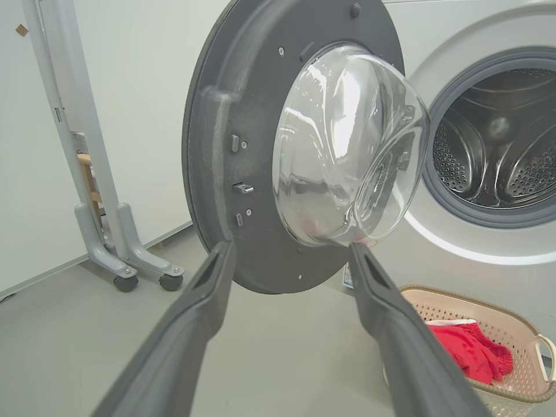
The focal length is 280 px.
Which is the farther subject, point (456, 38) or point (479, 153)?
point (479, 153)

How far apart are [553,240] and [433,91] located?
371 mm

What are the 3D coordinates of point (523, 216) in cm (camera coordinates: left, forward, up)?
(-48.4, 51.2, -1.4)

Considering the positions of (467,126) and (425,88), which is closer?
(425,88)

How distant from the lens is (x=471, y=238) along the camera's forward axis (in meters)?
0.574

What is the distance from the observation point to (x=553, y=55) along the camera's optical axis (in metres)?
0.419

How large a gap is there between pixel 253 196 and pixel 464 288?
1.991ft

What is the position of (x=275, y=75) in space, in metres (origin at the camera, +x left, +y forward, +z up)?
(0.001, 0.248, 0.115)

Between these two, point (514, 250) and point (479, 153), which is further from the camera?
point (479, 153)

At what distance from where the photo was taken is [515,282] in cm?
56.0

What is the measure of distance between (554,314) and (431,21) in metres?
0.649

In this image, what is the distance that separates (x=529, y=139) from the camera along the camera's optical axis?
701 millimetres

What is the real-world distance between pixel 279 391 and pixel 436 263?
0.452 metres

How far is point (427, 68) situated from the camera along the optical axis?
518mm

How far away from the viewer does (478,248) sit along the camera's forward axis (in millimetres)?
574

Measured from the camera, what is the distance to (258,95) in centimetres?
24.6

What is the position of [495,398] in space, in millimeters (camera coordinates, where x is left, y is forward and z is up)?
(-343, 395, -300)

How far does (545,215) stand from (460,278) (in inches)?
8.60

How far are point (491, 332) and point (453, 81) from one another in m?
0.519

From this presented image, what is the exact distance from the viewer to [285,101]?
0.273 meters

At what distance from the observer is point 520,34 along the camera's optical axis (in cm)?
42.8
